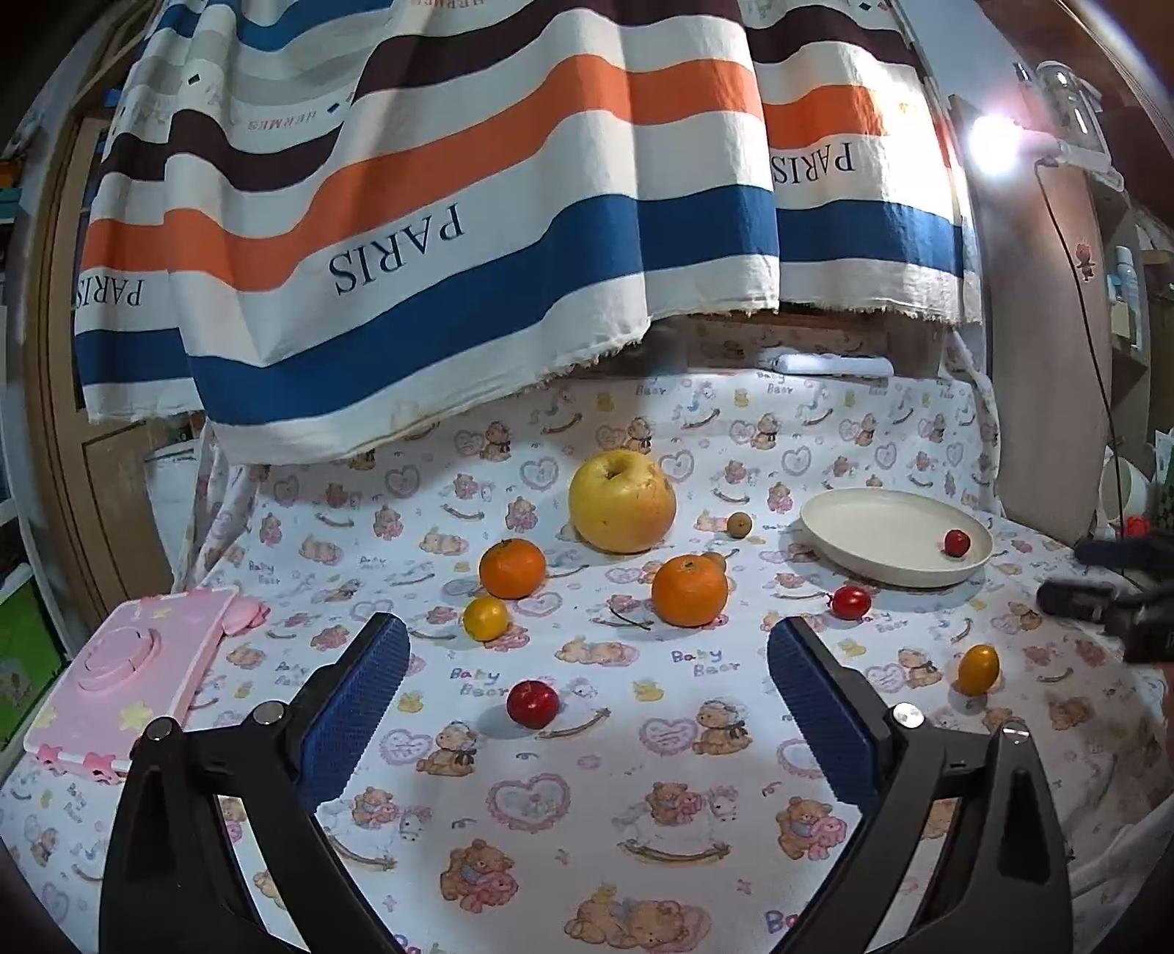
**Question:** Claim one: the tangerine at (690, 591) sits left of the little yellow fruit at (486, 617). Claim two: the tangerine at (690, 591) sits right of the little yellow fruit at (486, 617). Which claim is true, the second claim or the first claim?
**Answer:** the second claim

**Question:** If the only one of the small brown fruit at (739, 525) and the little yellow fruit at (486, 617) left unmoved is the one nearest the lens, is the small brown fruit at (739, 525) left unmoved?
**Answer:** no

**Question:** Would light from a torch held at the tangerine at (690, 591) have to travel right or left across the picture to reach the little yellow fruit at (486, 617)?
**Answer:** left

